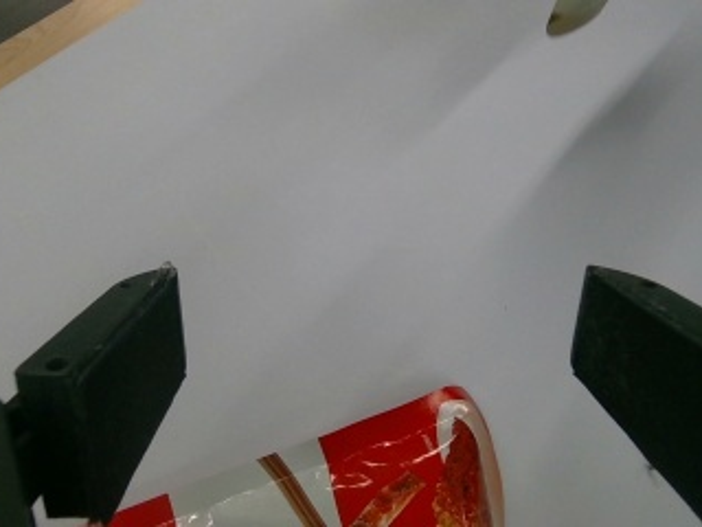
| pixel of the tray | tray not found |
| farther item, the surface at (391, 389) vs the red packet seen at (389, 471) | the surface at (391, 389) |
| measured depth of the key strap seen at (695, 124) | not found |
